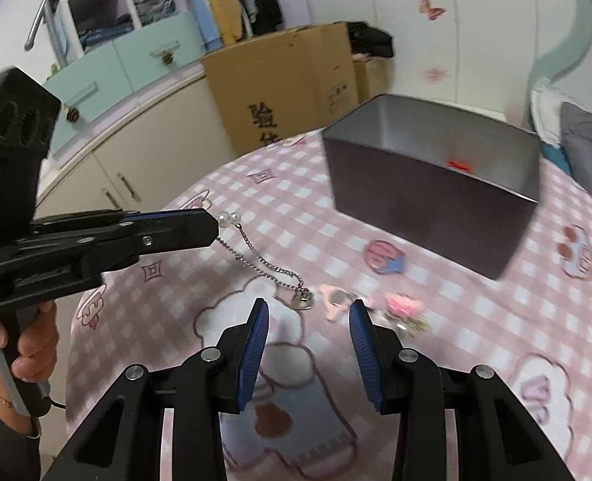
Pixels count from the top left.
Which is closer to the camera if you compare the point at (248, 423) and the point at (147, 107)?
=> point at (248, 423)
the depth at the point at (208, 135)? Report lengths in centimetres. Just the number.
=> 91.7
Which of the two, the point at (290, 264) or the point at (366, 33), is further from the camera?
=> point at (366, 33)
Distance of the point at (201, 282) from the lens? Report lengths in centimetres. Just the number.
=> 18.6
Please give distance of the point at (304, 258) from the point at (201, 282). Report lengths in centimetres. Just the number.
=> 8.0
